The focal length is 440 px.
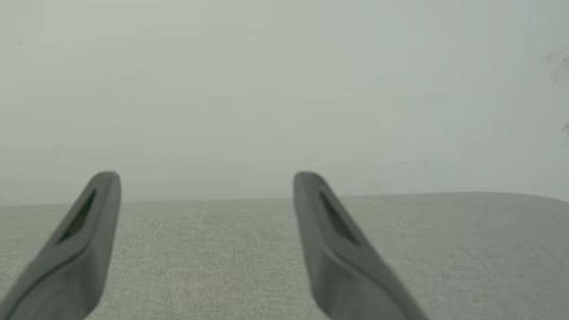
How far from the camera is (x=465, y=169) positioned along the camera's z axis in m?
0.689

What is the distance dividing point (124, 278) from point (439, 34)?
0.500 meters

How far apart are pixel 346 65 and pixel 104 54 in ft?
1.104

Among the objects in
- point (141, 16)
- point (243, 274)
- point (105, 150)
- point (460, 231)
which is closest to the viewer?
point (243, 274)

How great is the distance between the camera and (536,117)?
2.188ft

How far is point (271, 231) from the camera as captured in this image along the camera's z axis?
427 millimetres

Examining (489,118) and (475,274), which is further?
(489,118)

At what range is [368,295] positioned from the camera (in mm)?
77

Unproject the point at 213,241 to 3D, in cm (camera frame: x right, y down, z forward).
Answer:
(-6.7, 7.7, 40.6)

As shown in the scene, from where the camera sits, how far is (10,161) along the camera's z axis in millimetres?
628

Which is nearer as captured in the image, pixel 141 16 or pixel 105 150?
pixel 141 16

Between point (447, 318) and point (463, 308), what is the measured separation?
0.018 meters

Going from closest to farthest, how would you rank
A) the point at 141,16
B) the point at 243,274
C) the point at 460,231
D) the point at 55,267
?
the point at 55,267 → the point at 243,274 → the point at 460,231 → the point at 141,16

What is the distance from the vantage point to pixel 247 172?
0.665 meters

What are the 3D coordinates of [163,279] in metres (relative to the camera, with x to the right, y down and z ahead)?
(-0.099, 0.098, 0.348)

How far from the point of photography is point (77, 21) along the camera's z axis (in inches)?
22.24

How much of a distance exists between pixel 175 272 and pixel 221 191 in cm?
32.0

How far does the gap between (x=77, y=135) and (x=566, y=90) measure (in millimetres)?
690

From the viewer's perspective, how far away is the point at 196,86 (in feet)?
2.008

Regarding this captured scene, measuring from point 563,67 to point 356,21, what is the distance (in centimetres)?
28.0

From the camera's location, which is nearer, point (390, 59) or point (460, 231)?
point (460, 231)

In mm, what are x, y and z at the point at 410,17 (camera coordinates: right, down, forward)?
(159, -185, 604)

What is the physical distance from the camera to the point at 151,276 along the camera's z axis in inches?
13.77
